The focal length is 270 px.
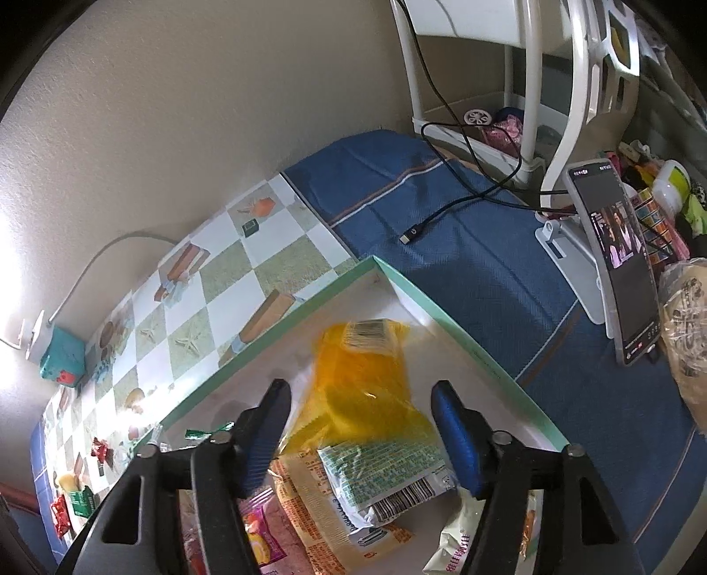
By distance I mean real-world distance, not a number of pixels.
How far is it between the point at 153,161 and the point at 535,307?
45.3cm

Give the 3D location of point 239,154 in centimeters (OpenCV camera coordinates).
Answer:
(-16.4, -21.8, 30.5)

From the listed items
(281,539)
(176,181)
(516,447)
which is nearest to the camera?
(516,447)

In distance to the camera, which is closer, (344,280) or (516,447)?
(516,447)

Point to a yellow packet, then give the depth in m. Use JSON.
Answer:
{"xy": [367, 389], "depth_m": 0.131}

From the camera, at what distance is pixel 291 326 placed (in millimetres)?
200

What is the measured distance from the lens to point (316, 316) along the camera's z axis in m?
0.206

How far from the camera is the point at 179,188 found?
285 millimetres

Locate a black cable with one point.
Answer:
(414, 231)

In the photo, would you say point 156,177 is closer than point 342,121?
Yes

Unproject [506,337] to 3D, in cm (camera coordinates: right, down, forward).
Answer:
(11.1, 1.9, 18.1)

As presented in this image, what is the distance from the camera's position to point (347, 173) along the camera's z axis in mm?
314

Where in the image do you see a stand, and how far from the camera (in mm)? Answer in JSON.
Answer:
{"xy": [572, 270], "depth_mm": 188}

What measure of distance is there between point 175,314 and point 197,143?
22.4cm

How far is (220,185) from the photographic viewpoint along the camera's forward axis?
0.321 metres

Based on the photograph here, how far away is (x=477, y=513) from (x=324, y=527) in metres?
0.083

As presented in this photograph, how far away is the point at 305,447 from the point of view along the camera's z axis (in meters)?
0.149

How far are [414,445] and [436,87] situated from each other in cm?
52.3

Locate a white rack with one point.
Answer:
(530, 88)

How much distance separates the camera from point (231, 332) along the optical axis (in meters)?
0.235

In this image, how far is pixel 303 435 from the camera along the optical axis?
0.530 feet
